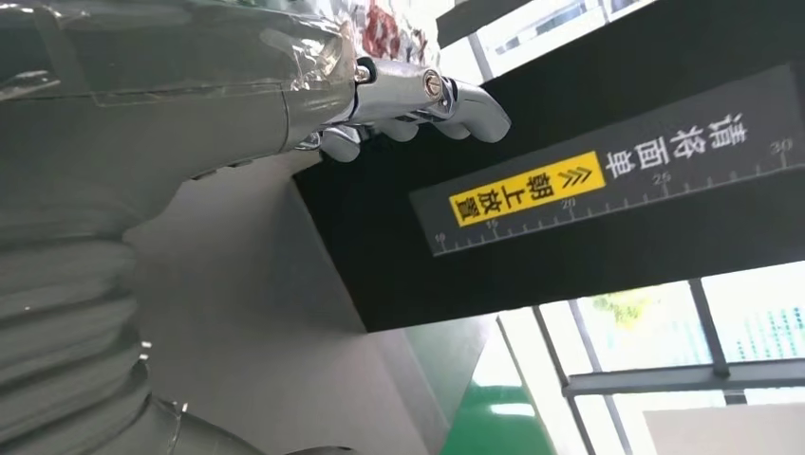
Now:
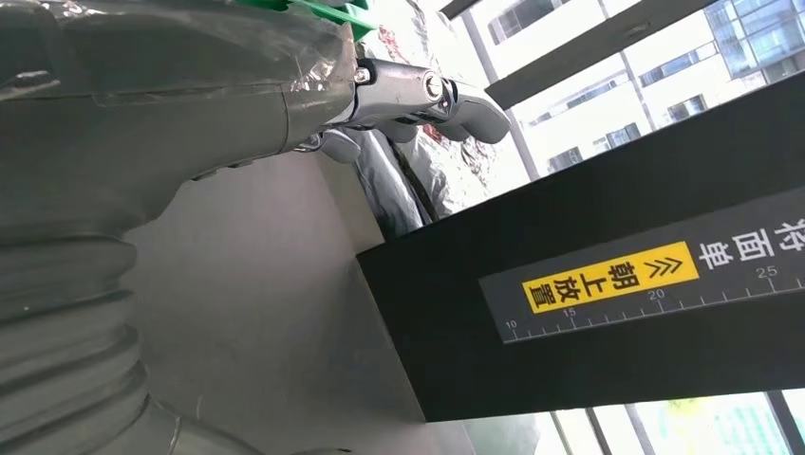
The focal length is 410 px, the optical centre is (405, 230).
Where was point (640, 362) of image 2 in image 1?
[553, 267]
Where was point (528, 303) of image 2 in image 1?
[454, 217]
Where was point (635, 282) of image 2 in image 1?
[550, 193]
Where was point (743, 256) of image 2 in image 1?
[643, 164]
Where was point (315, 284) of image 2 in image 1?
[247, 203]
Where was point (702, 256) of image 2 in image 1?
[609, 165]
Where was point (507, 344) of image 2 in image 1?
[436, 256]
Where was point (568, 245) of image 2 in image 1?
[491, 158]
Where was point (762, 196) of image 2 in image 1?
[663, 105]
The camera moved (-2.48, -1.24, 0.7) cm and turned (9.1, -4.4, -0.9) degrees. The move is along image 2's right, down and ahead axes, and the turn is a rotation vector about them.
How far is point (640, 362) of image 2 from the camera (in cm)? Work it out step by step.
Match in image 1: (553, 267)
Lens distortion: small
Corrected for the turn = (553, 267) rotated by (-9.1, 4.4, 0.9) degrees = (593, 339)
Parallax in x = 593 - 640 = -47 px
Pixels from centre = 593 - 405 = 188 px
Depth = (focal length * move right - pixels from centre * move ahead) / parallax = (410 * (-2.48) - 188 * 0.7) / (-47) = (-1016.8 - 131.6) / (-47) = -1148.4 / (-47) = 24.4 cm
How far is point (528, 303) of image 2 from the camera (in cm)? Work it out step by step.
Match in image 1: (454, 217)
Lens distortion: small
Corrected for the turn = (454, 217) rotated by (-9.1, 4.4, 0.9) degrees = (487, 284)
Parallax in x = 487 - 528 = -41 px
Pixels from centre = 487 - 405 = 82 px
Depth = (focal length * move right - pixels from centre * move ahead) / parallax = (410 * (-2.48) - 82 * 0.7) / (-41) = (-1016.8 - 57.4) / (-41) = -1074.2 / (-41) = 26.2 cm
